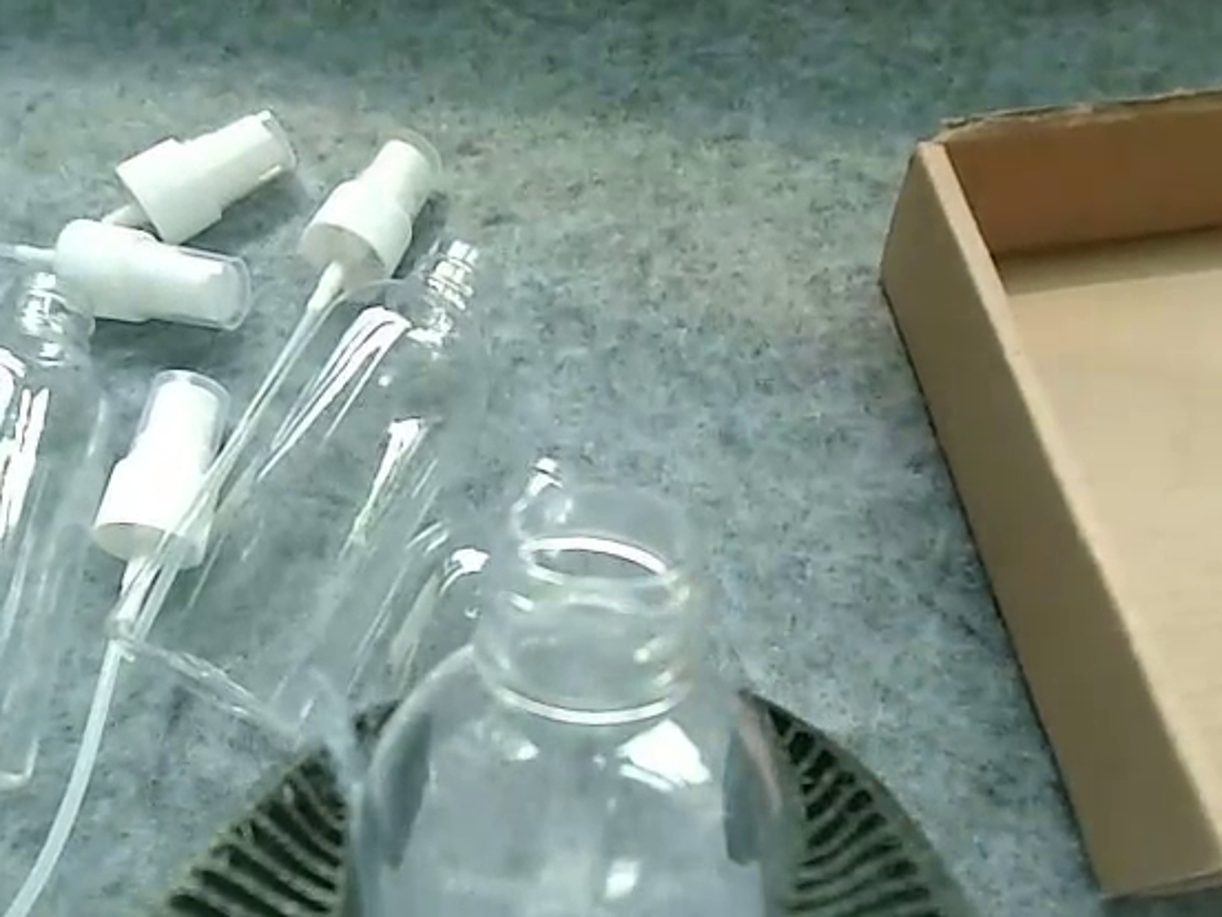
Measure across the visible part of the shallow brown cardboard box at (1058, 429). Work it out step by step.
Actual size ≈ 13.9 cm
Endpoints: (1058, 109), (1058, 760)
Apparent size = 760 - 109 = 651 px
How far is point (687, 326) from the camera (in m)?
0.247
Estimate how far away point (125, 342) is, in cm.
25.2
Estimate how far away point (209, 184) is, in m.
0.255
